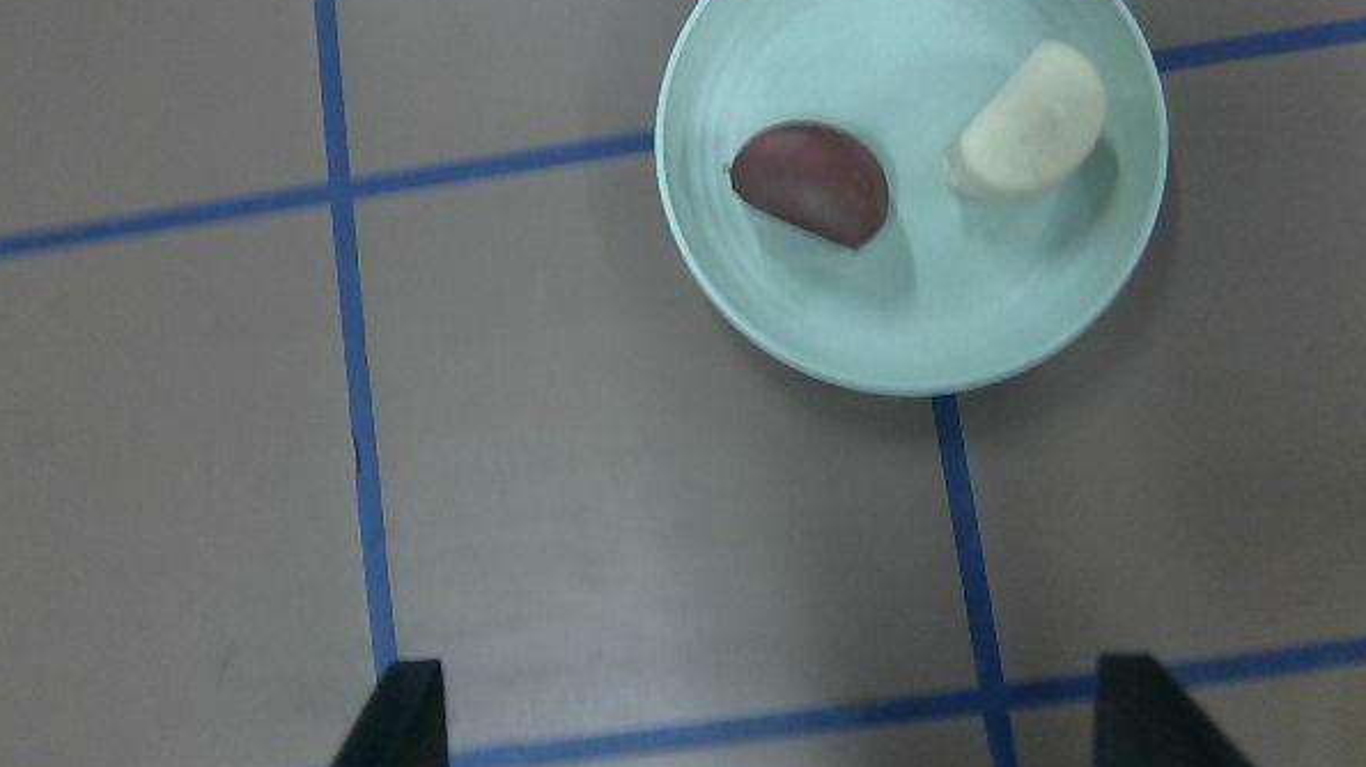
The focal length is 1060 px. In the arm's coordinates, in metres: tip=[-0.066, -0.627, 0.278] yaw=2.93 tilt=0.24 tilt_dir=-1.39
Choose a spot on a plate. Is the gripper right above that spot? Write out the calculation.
Plate: at (882, 14)
Going straight down, the gripper lands at: (776, 519)
Error right in the picture ~ 0.049 m
Error up in the picture ~ 0.209 m
Picture right, in the arm's axes = (cos(yaw), sin(yaw)) = (cos(2.93), sin(2.93)) = (-0.978, 0.210)
Picture up, in the arm's axes = (-sin(yaw), cos(yaw)) = (-0.210, -0.978)
Move = error right * picture right + error up * picture up = 0.049 * (-0.978, 0.210) + 0.209 * (-0.210, -0.978) = (-0.092, -0.194) m
Target = tip + move = (-0.066, -0.627) + (-0.092, -0.194) = (-0.158, -0.821) m
Distance to move = sqrt((-0.092)**2 + (-0.194)**2) = 0.215 m
Lined up (within 0.02 m)? 0.215 >= 0.02, so no
